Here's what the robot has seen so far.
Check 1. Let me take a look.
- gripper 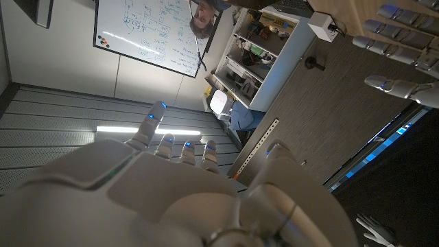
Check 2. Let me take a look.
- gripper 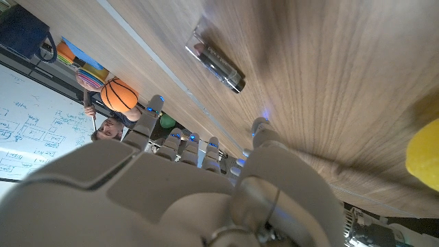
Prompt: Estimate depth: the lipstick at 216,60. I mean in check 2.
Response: 0.16 m

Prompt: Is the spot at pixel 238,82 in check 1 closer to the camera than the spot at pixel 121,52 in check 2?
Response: No

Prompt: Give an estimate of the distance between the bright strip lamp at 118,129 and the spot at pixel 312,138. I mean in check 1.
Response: 1.92 m

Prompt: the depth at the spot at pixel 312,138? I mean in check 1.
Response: 1.37 m

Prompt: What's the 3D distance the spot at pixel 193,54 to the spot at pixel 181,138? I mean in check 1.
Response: 1.06 m

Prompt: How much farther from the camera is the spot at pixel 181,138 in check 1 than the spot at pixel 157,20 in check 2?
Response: 1.91 m

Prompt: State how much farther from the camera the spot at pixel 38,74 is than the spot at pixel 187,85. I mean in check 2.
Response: 1.00 m

